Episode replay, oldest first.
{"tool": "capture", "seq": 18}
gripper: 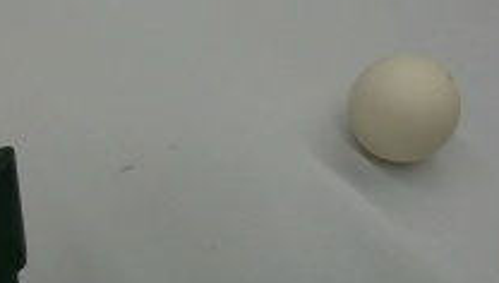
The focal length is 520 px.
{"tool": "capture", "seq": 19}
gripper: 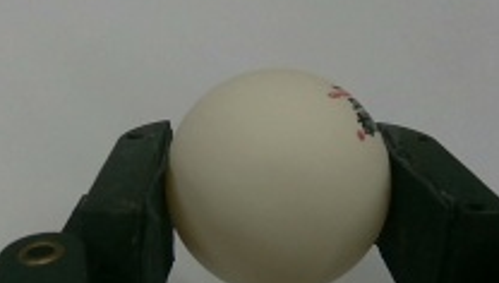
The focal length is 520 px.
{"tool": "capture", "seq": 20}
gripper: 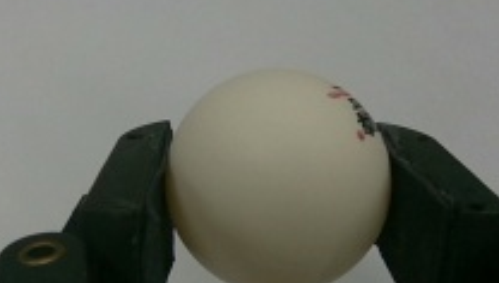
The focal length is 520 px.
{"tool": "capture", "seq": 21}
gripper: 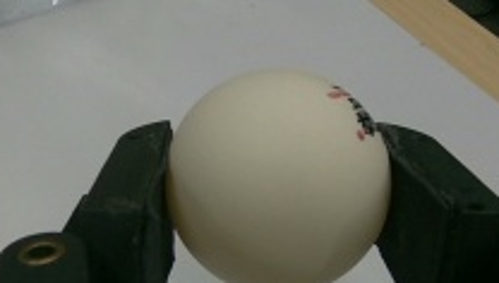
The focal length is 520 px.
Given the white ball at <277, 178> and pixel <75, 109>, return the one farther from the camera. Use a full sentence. Of the white ball at <277, 178> and pixel <75, 109>, the one sitting further away is pixel <75, 109>.
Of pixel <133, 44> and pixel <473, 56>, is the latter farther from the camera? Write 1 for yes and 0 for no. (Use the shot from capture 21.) 1
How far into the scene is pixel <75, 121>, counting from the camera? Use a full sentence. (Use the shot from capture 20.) Relative to the camera, pixel <75, 121> sits at a depth of 0.200 meters.
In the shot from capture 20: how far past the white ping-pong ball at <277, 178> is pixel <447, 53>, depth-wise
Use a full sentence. Pixel <447, 53> is more remote from the camera than the white ping-pong ball at <277, 178> by 0.180 meters.
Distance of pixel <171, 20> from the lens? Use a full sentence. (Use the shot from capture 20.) The scene depth at pixel <171, 20> is 0.239 meters.
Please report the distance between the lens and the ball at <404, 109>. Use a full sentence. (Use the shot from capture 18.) The ball at <404, 109> has a depth from the camera of 0.180 meters.
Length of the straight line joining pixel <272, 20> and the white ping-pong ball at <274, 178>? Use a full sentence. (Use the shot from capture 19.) From pixel <272, 20> to the white ping-pong ball at <274, 178> it is 0.151 meters.
